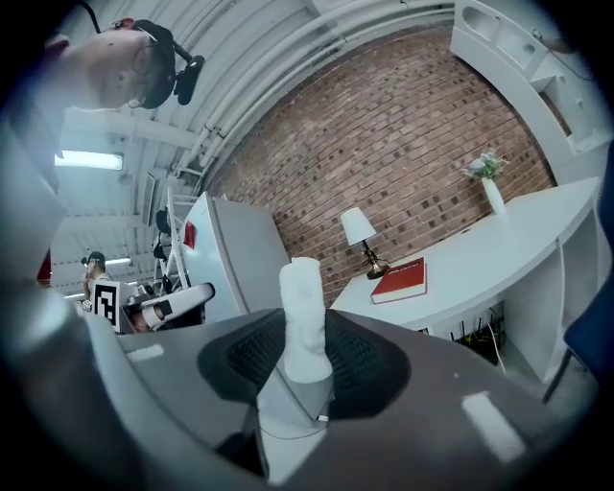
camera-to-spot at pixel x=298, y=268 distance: 11.1 centimetres
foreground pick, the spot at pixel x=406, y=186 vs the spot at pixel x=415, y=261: The spot at pixel x=415, y=261
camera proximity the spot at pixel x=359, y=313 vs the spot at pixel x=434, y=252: The spot at pixel x=359, y=313
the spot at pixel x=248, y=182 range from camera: 137.9 centimetres
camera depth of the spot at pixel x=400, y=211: 77.0 centimetres
